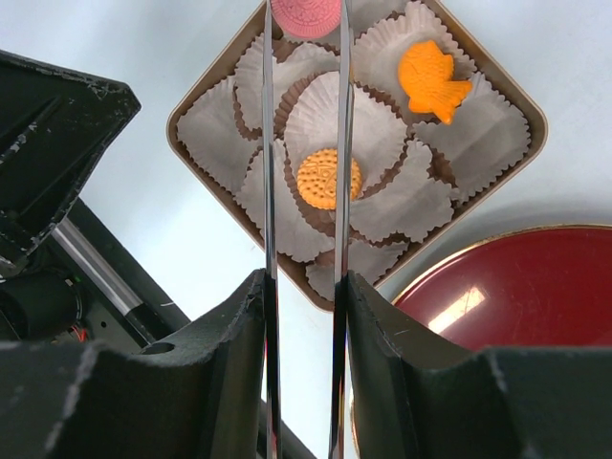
Prompt: From the camera, how far is point [491, 284] in mm? No need to be exact. Digits only.
Response: 279

Prompt: whether point [324, 120] is farther from the viewer than point [41, 204]
Response: yes

Prompt: Measure how far point [41, 204] and point [324, 120] are from each other. Use mm. No need to be exact. Digits only.
Response: 205

